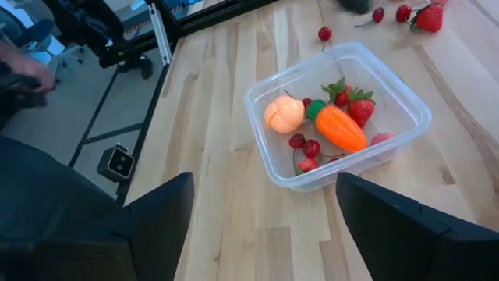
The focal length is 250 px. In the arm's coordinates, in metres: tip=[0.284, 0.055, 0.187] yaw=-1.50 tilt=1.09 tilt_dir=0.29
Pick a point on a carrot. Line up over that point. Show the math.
Carrot: pixel (340, 128)
Where the gripper would land: (335, 274)
Error right in the image: about 0.041 m
Error up in the image: about 0.148 m
Image right, in the arm's axes = (cos(yaw), sin(yaw)) = (cos(-1.50), sin(-1.50)) = (0.071, -0.997)
Image up, in the arm's axes = (-sin(yaw), cos(yaw)) = (0.997, 0.071)
Move = error right * image right + error up * image up = 0.041 * (0.071, -0.997) + 0.148 * (0.997, 0.071) = (0.150, -0.030) m
Target = tip + move = (0.284, 0.055) + (0.150, -0.030) = (0.434, 0.025) m
Distance to move = sqrt(0.150^2 + (-0.030)^2) = 0.153 m
Lined up already (within 0.02 m)? 0.153 >= 0.02, so no
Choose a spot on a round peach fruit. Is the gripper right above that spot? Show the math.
Round peach fruit: pixel (284, 115)
Where the gripper would land: (335, 274)
Error right in the image: about -0.023 m
Error up in the image: about 0.184 m
Image right, in the arm's axes = (cos(yaw), sin(yaw)) = (cos(-1.50), sin(-1.50)) = (0.071, -0.997)
Image up, in the arm's axes = (-sin(yaw), cos(yaw)) = (0.997, 0.071)
Move = error right * image right + error up * image up = -0.023 * (0.071, -0.997) + 0.184 * (0.997, 0.071) = (0.182, 0.036) m
Target = tip + move = (0.284, 0.055) + (0.182, 0.036) = (0.466, 0.091) m
Distance to move = sqrt(0.182^2 + 0.036^2) = 0.186 m
Lined up (within 0.02 m)? 0.186 >= 0.02, so no
